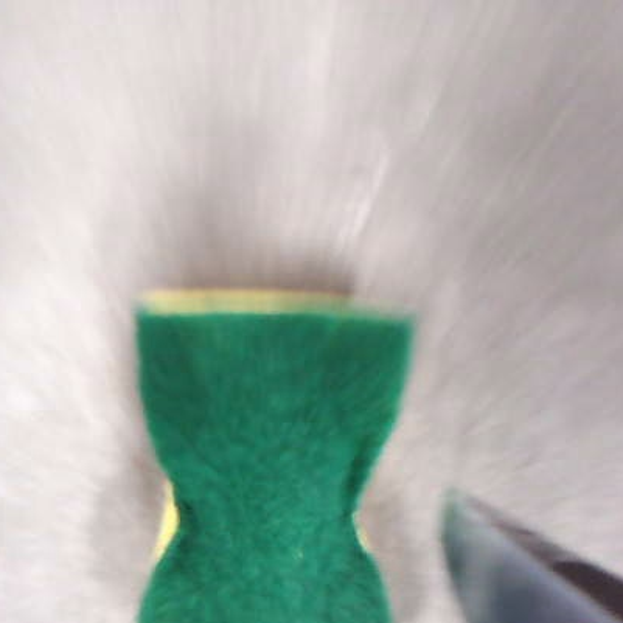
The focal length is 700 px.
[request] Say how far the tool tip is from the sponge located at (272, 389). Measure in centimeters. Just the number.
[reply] 4
